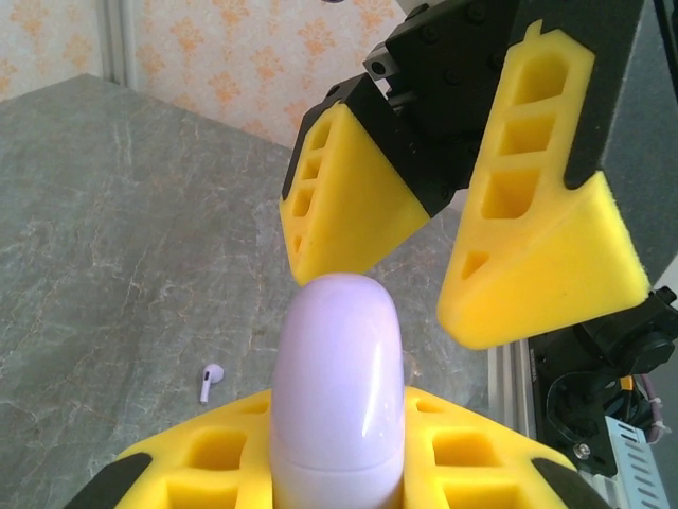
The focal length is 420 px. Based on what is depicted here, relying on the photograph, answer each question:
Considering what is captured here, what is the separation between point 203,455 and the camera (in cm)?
7.3

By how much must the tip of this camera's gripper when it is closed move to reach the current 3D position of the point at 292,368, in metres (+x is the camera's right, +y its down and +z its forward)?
(-0.007, -0.018, -0.033)

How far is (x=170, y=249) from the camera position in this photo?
0.444 m

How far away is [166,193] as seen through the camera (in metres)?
0.513

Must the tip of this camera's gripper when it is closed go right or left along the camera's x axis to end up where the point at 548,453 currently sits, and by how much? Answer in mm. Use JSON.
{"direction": "right", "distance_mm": 32}

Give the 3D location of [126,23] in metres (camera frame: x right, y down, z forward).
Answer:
(-0.342, -0.382, 0.681)

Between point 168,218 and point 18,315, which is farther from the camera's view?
point 168,218

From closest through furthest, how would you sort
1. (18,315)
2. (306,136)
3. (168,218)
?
(306,136) < (18,315) < (168,218)

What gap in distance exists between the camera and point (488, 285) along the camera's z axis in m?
0.079

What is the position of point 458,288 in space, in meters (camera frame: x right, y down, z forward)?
(0.025, 0.007, 0.083)

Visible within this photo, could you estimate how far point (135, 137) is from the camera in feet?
1.923

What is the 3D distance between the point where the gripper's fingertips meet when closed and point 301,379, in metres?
0.038

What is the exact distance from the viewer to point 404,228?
0.511 ft

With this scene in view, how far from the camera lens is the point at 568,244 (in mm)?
74

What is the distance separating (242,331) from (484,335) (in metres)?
0.330

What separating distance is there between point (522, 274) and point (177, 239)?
435 millimetres

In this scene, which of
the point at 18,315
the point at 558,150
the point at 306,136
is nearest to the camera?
the point at 558,150

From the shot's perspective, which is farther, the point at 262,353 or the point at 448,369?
the point at 448,369

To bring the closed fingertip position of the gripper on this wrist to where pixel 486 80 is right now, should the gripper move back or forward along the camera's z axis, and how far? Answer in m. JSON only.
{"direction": "forward", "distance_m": 0.034}

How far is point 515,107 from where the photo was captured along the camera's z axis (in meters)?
0.085

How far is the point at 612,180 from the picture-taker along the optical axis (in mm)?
70

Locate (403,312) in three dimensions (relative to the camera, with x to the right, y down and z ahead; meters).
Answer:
(0.077, 0.063, 0.464)

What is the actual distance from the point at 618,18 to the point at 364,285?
6.6cm

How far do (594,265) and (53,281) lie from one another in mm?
429

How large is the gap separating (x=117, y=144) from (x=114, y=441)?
41.3 centimetres

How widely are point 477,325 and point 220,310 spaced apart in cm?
34.8

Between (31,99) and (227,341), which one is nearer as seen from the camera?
(227,341)
